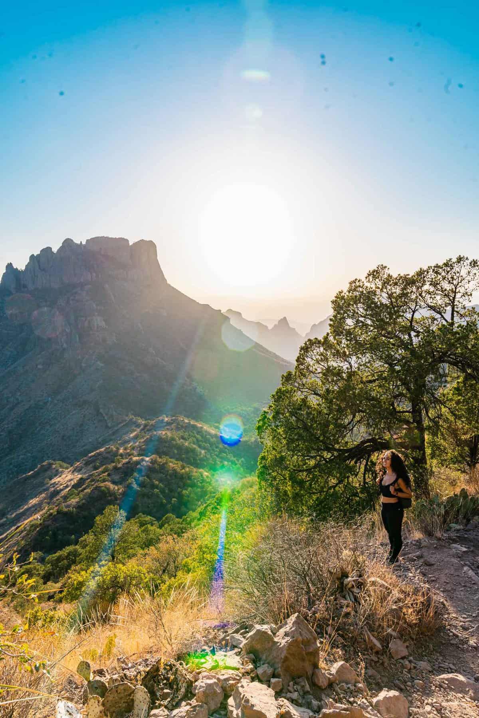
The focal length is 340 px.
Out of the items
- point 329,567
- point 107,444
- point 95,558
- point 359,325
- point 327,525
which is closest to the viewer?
point 329,567

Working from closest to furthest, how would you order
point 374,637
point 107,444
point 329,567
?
point 374,637 → point 329,567 → point 107,444

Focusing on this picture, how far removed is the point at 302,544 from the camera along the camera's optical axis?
406cm

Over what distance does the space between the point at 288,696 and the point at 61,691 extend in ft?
5.04

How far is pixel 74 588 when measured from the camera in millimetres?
15008

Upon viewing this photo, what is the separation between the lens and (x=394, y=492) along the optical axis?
4922mm

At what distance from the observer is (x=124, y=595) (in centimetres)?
620

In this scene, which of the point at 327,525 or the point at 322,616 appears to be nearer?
the point at 322,616

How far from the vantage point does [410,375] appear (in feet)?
26.1

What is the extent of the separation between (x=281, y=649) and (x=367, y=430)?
7.45 metres

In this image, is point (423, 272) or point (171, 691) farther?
point (423, 272)

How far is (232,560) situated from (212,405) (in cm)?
7107

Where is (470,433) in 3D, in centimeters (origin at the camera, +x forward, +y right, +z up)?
(958, 642, -208)

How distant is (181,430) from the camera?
2098 inches

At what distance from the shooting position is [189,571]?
12.5 m

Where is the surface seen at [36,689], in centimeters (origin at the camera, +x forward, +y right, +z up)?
(211, -124, -202)

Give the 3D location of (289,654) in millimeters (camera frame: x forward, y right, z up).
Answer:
(2477, 360, -2125)

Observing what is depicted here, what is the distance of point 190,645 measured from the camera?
3.00 m

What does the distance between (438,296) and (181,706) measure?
9.72 meters

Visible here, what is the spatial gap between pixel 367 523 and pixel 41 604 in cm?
2404

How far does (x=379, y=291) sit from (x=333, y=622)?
7963 millimetres

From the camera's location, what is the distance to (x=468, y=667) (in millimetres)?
2947

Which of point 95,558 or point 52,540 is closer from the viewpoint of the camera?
point 95,558
